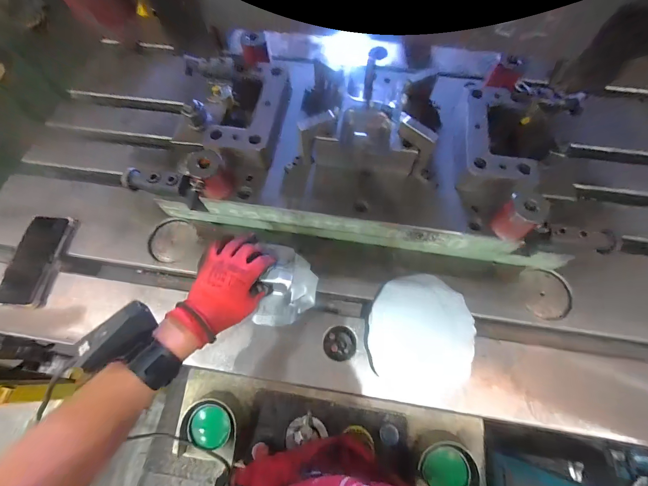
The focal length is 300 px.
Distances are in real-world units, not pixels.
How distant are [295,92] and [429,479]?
677 mm

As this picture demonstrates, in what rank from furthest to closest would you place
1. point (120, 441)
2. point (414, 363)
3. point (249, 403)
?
point (249, 403) > point (414, 363) > point (120, 441)

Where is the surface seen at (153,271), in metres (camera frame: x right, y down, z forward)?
(-0.322, 0.053, 0.562)

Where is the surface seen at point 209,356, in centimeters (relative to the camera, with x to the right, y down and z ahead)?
(-17.3, 17.1, 44.9)

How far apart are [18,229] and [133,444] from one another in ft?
3.364

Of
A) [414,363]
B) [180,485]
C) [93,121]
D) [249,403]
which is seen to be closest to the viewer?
[414,363]

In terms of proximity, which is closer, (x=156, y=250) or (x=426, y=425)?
(x=426, y=425)

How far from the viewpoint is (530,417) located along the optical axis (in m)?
0.420

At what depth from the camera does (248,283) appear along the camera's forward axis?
38.0 centimetres

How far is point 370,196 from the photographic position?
1.532 feet

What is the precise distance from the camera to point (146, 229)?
54.2cm

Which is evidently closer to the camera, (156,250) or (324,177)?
(324,177)

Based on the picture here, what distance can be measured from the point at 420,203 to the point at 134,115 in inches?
24.07

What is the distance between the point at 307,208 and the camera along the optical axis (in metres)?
0.466

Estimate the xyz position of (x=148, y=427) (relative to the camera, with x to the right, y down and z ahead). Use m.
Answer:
(-0.693, 0.727, 1.175)

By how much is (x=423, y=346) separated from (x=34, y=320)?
63.2 cm

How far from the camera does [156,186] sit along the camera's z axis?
1.561ft

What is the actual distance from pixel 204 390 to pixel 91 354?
0.913 feet

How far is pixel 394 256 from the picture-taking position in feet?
1.728

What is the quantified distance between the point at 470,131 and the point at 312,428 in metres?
0.533

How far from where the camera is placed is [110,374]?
0.947 feet

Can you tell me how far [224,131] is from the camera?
45.6cm
